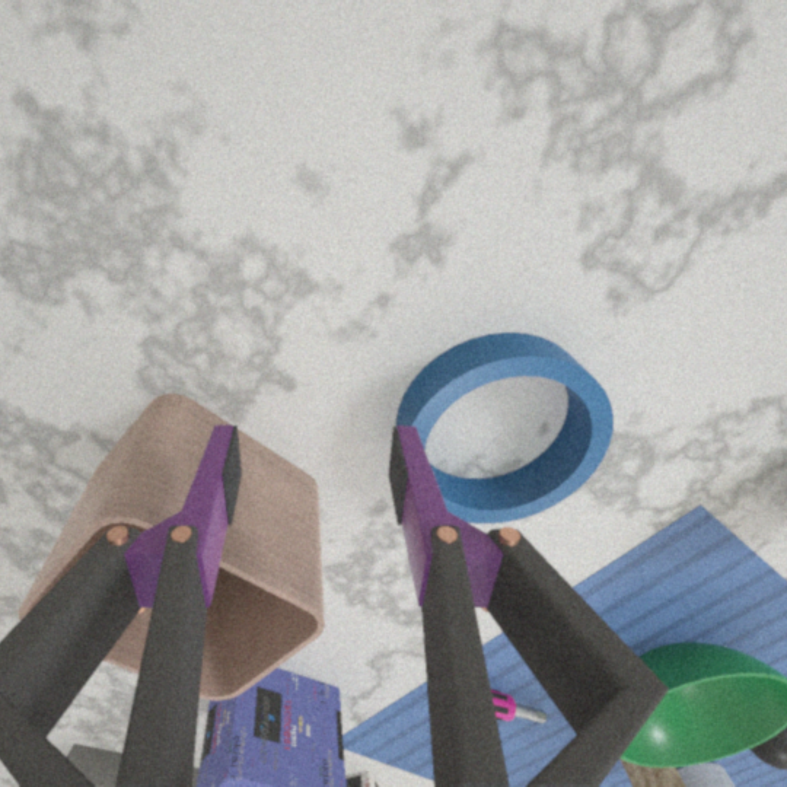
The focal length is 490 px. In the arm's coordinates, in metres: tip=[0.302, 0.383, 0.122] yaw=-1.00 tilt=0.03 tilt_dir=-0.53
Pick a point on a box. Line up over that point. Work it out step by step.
Box: at (276, 736)
Spot straight below the gripper: (311, 357)
Gap right in the picture ~ -0.024 m
Gap up in the picture ~ -0.244 m
Picture right, in the arm's axes = (cos(yaw), sin(yaw)) = (cos(-1.00), sin(-1.00)) = (0.540, -0.841)
Picture up, in the arm's axes = (-sin(yaw), cos(yaw)) = (0.841, 0.540)
Move = gap right * picture right + gap up * picture up = -0.024 * (0.540, -0.841) + (-0.244) * (0.841, 0.540) = (-0.218, -0.112) m
Goal = tip + move = (0.302, 0.383) + (-0.218, -0.112) = (0.084, 0.271) m
Distance to move = sqrt((-0.218)**2 + (-0.112)**2) = 0.245 m
Lined up already (within 0.02 m)? 0.245 >= 0.02, so no
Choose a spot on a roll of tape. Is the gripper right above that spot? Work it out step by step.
Roll of tape: at (544, 470)
Spot straight below the gripper: (311, 357)
Gap right in the picture ~ 0.117 m
Gap up in the picture ~ -0.060 m
Picture right, in the arm's axes = (cos(yaw), sin(yaw)) = (cos(-1.00), sin(-1.00)) = (0.540, -0.841)
Picture up, in the arm's axes = (-sin(yaw), cos(yaw)) = (0.841, 0.540)
Move = gap right * picture right + gap up * picture up = 0.117 * (0.540, -0.841) + (-0.060) * (0.841, 0.540) = (0.013, -0.131) m
Goal = tip + move = (0.302, 0.383) + (0.013, -0.131) = (0.315, 0.252) m
Distance to move = sqrt(0.013**2 + (-0.131)**2) = 0.132 m
Lined up (within 0.02 m)? 0.132 >= 0.02, so no
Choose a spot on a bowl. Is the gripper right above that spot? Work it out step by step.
Bowl: at (711, 706)
Spot straight below the gripper: (311, 357)
Gap right in the picture ~ 0.296 m
Gap up in the picture ~ -0.284 m
Picture right, in the arm's axes = (cos(yaw), sin(yaw)) = (cos(-1.00), sin(-1.00)) = (0.540, -0.841)
Picture up, in the arm's axes = (-sin(yaw), cos(yaw)) = (0.841, 0.540)
Move = gap right * picture right + gap up * picture up = 0.296 * (0.540, -0.841) + (-0.284) * (0.841, 0.540) = (-0.079, -0.402) m
Goal = tip + move = (0.302, 0.383) + (-0.079, -0.402) = (0.223, -0.019) m
Distance to move = sqrt((-0.079)**2 + (-0.402)**2) = 0.410 m
Lined up (within 0.02 m)? 0.410 >= 0.02, so no
